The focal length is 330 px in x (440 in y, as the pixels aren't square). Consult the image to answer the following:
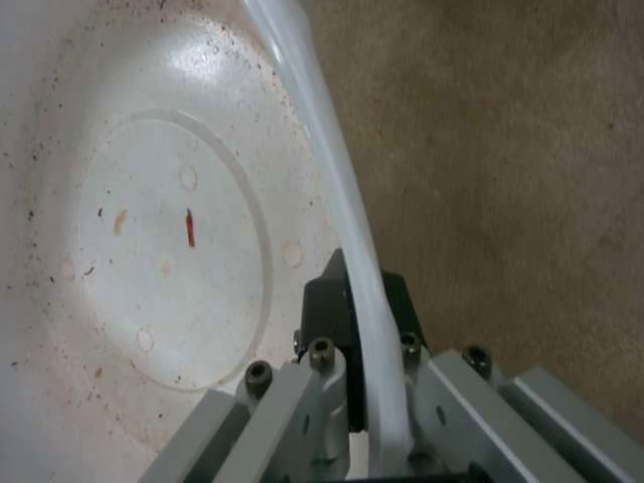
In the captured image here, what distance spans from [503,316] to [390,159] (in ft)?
1.050

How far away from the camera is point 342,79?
691mm

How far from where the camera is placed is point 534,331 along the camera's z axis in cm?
62.5

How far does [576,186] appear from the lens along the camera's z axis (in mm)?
583

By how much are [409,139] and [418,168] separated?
4.7 cm

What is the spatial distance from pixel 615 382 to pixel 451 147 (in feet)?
1.425

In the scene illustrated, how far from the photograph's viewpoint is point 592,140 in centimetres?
57.0

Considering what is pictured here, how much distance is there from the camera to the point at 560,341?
2.014 ft

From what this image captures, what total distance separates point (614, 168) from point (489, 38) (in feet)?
0.891

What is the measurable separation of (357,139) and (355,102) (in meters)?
0.057

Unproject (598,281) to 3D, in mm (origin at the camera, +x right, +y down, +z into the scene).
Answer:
(494, 55, 587)

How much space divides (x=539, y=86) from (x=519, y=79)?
1.32 inches

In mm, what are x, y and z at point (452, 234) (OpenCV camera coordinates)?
(258, -9, 651)

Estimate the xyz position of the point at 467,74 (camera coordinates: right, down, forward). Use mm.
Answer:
(276, -234, 621)

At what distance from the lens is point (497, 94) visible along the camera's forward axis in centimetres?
60.8

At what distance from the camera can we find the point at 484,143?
621mm

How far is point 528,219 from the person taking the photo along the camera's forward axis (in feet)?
1.999

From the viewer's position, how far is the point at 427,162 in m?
0.654
